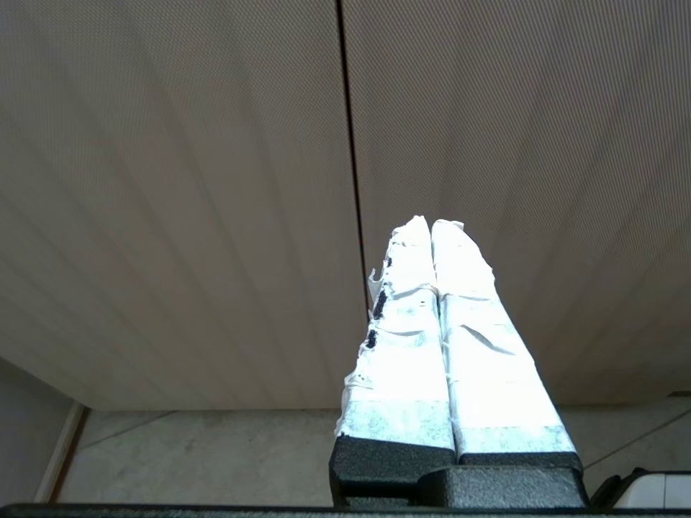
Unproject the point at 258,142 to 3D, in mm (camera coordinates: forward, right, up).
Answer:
(273, -48, 66)

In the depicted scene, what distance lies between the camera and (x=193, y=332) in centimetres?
48.7

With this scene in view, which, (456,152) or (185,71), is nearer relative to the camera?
(185,71)

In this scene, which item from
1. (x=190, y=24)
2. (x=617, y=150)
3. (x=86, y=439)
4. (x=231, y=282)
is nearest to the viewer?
(x=190, y=24)

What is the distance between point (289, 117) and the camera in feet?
0.841

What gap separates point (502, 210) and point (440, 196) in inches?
1.79

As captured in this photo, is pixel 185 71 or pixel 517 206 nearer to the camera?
pixel 185 71

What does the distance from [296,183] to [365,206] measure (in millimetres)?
47

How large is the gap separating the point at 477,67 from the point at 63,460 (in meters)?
0.787

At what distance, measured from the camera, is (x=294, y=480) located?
68.5 centimetres

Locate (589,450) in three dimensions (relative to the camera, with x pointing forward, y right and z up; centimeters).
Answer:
(66.2, 36.6, -28.7)

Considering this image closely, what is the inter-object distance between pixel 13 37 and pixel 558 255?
1.158 ft

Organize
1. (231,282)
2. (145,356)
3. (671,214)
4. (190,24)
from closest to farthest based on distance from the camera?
(190,24) < (671,214) < (231,282) < (145,356)

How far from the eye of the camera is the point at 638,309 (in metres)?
0.415

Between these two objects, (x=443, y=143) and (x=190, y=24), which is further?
(x=443, y=143)

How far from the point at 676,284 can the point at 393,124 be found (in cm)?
30.3

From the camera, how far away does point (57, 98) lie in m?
0.261

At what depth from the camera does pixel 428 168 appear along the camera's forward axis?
280 mm

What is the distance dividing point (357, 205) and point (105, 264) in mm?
218

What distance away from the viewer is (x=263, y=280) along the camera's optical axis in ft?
1.296

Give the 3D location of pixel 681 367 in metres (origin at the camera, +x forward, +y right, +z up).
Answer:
(0.531, 0.411, -0.133)

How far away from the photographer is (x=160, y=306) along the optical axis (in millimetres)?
444

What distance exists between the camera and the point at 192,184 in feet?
1.003
